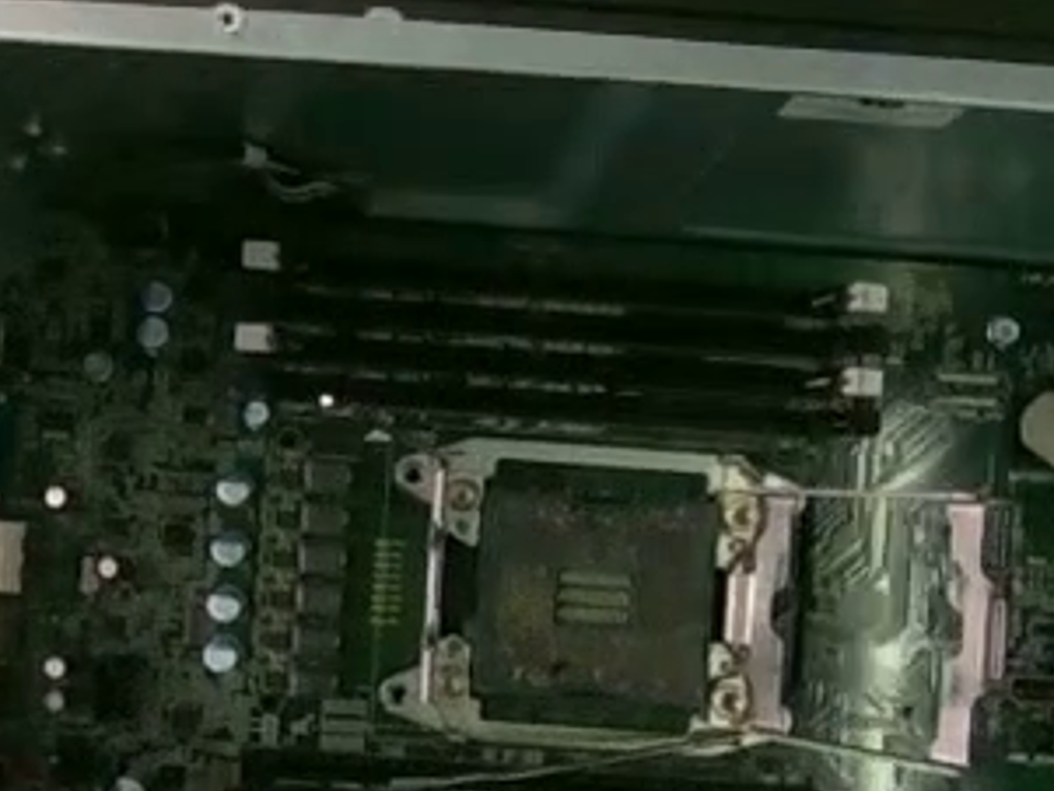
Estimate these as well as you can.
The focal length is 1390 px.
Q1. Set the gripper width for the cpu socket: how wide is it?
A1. 3.4 inches

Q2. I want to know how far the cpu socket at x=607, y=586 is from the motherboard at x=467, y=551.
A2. 1.4 inches

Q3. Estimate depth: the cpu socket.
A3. 13.7 inches

